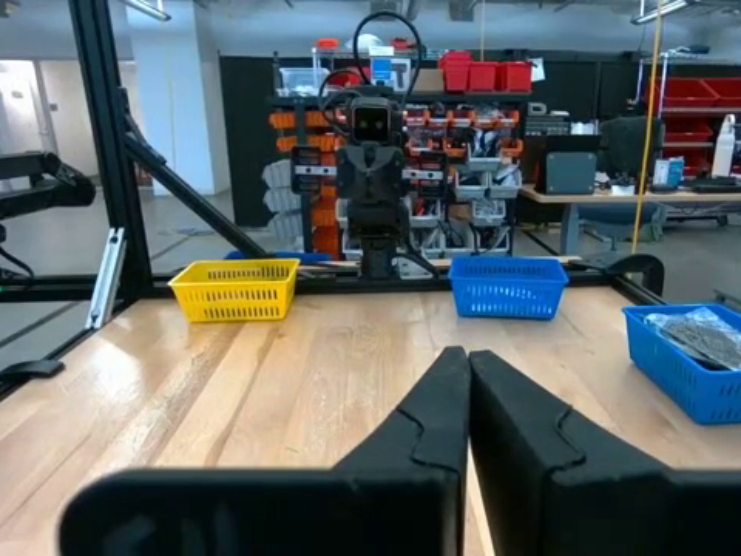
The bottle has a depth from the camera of 2.72m.
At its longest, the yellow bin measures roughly 0.15m.
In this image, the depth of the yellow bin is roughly 0.64m.
